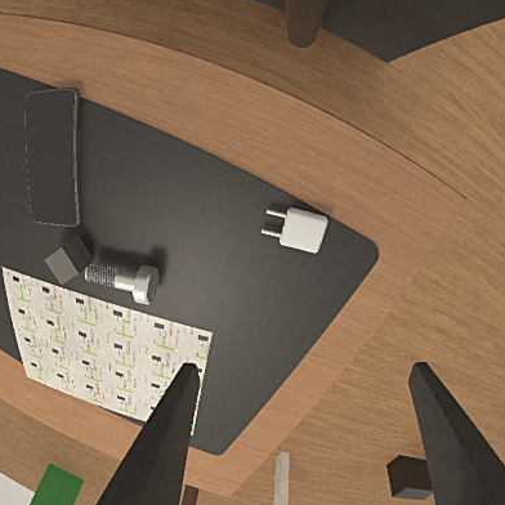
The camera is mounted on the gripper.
- Which side would I find the sheet of paper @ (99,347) on relative to my fingers, left or right?
A) left
B) right
- A
- What's the fingertip-to-target distance if the target is the bolt @ (126,280)?
A) 16.0 in
B) 9.0 in
- B
- Sideways distance, fingertips to the block?
A) left 8.8 in
B) right 8.8 in
- A
- Which sits nearest the claw tips: the spot at pixel (35,32) or the phone?
A) the spot at pixel (35,32)
B) the phone
- B
- Determine the vertical component, in the gripper camera image, of the charger's offset from the gripper's pointing line.
- up 0.3 in
